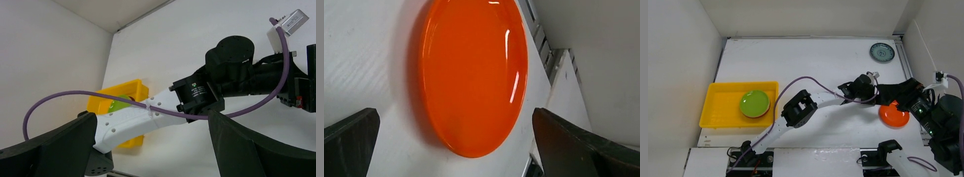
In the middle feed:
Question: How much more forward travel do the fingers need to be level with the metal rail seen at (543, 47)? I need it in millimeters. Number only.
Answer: 216

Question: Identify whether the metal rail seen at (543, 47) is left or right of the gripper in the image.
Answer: right

